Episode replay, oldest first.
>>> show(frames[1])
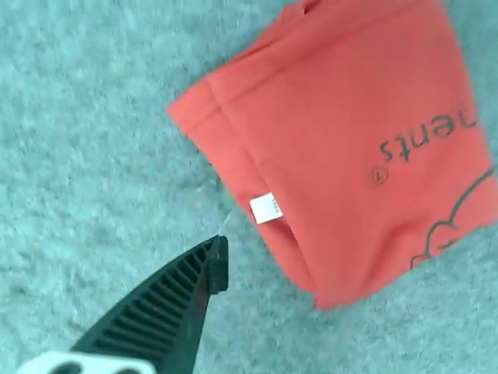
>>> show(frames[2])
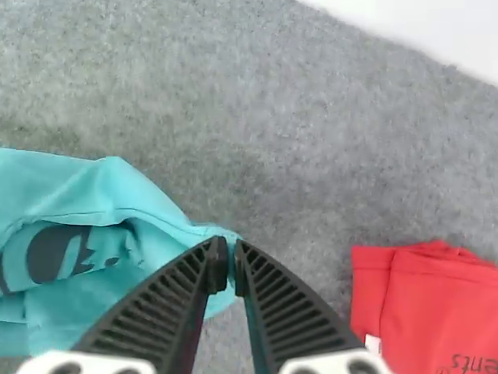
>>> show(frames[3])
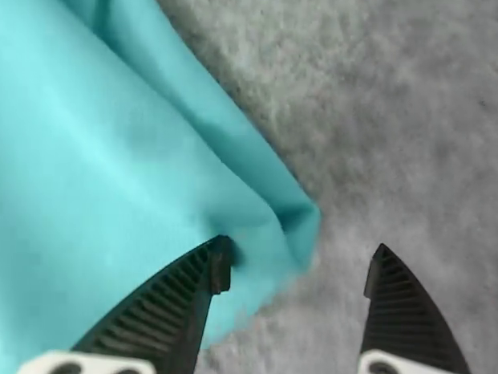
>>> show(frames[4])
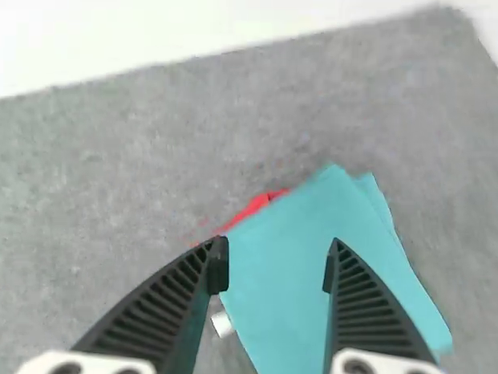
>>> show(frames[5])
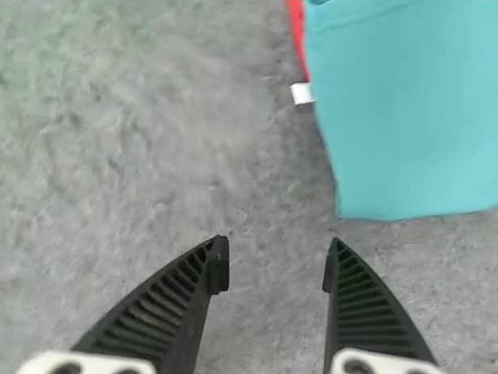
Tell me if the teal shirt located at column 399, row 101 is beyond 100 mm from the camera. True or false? True
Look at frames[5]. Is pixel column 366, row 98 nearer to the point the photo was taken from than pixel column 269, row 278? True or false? True
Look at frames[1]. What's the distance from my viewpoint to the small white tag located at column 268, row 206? About 209 mm
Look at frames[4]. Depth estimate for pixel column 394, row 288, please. About 280 mm
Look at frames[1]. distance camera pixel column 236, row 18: About 221 mm
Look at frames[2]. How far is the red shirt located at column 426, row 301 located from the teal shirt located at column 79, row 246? About 257 mm
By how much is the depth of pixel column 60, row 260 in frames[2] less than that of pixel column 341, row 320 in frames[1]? 46 mm
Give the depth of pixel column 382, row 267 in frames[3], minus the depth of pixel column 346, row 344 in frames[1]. -141 mm
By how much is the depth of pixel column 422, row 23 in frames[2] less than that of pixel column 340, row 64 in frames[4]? 53 mm
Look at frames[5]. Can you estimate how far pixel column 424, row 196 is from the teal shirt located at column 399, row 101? About 64 mm
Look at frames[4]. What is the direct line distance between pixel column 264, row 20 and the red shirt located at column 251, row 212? About 228 mm
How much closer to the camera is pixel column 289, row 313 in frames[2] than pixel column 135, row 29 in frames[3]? 20 mm
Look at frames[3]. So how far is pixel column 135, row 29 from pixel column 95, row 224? About 78 mm
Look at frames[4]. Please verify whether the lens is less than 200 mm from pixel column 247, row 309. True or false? False
